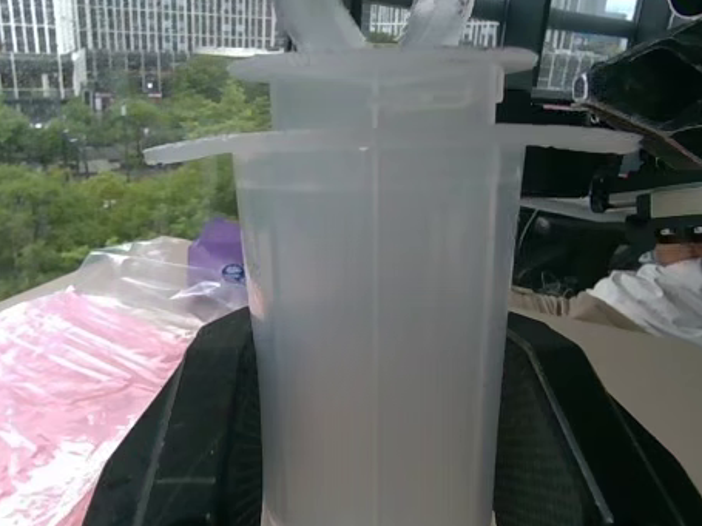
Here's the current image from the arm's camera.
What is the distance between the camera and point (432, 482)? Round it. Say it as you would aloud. eight centimetres
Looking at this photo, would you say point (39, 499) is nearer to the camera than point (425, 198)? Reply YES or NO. NO
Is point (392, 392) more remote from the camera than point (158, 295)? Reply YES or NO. NO
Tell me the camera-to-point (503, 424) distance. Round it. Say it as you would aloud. eight centimetres
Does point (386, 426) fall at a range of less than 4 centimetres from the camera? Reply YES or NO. NO
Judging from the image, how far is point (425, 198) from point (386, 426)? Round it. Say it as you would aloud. three centimetres
